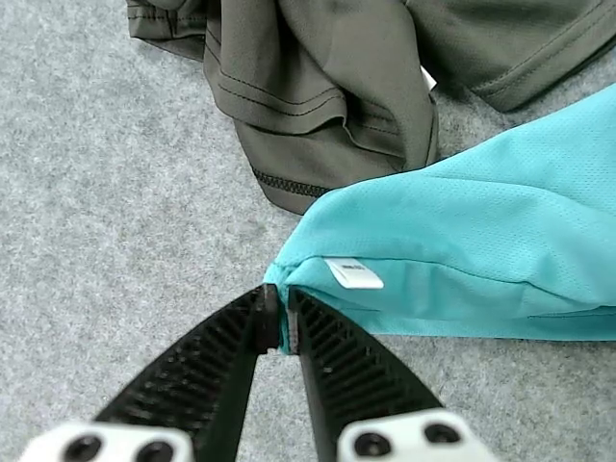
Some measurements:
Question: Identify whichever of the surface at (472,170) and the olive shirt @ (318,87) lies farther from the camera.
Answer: The olive shirt @ (318,87).

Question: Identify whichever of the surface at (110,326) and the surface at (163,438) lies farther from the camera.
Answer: The surface at (110,326).

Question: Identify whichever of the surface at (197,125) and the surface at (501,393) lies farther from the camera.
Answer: The surface at (197,125).

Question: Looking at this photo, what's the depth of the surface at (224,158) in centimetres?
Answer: 24.9 cm.

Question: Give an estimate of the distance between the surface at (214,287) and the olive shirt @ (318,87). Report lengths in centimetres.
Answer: 12.2 cm.

